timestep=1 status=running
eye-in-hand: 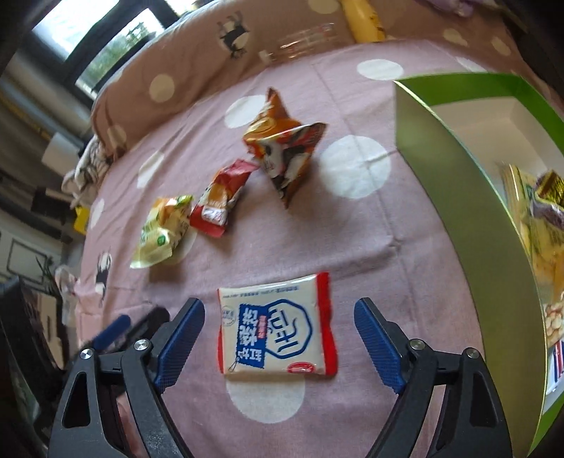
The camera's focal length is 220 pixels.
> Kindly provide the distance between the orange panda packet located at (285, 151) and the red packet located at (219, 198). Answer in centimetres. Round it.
8
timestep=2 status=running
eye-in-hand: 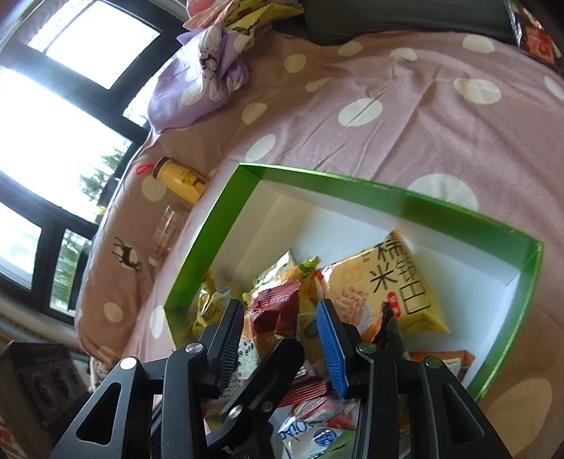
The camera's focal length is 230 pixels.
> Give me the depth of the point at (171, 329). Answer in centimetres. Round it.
21
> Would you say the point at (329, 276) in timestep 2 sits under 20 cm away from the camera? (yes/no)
yes
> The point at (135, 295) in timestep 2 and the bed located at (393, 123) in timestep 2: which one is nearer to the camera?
bed located at (393, 123) in timestep 2
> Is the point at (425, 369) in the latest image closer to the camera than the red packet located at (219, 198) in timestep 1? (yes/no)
yes
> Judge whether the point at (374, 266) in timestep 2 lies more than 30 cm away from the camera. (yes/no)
no
